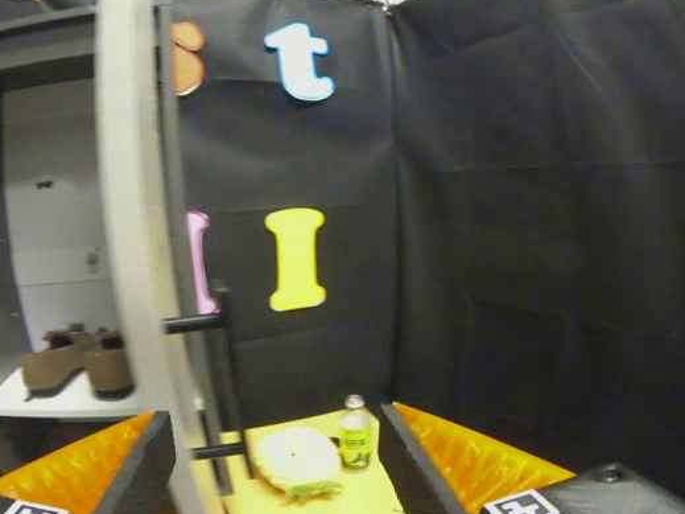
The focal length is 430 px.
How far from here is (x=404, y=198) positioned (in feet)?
4.683

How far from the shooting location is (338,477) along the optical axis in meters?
0.782

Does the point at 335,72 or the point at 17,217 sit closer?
the point at 17,217

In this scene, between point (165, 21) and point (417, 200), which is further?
point (417, 200)

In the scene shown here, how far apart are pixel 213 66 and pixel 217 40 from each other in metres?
0.107

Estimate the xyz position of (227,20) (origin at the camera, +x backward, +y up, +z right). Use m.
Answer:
(-1.112, 0.834, -0.327)

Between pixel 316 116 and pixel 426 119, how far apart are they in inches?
14.11

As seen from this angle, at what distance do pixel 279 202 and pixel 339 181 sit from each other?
0.214 m

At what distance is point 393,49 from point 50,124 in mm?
1178

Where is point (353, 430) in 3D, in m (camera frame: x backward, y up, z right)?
(-0.825, -0.405, 0.033)

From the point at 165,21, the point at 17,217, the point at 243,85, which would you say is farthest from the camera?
the point at 243,85

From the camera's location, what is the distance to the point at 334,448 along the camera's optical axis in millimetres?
842

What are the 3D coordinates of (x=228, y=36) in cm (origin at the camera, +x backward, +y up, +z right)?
(-112.2, 76.8, -32.2)

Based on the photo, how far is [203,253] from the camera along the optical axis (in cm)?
116.5

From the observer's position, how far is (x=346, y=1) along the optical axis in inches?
50.94

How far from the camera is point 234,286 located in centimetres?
121.4

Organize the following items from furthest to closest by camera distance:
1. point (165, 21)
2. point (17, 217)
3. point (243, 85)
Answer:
point (243, 85), point (17, 217), point (165, 21)

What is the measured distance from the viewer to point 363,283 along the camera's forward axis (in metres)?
1.398

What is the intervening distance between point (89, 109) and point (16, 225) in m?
0.295

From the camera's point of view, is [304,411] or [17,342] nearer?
[17,342]

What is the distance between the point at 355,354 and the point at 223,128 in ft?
3.014

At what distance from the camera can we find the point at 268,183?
1229 millimetres

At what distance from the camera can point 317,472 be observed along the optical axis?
2.510 feet
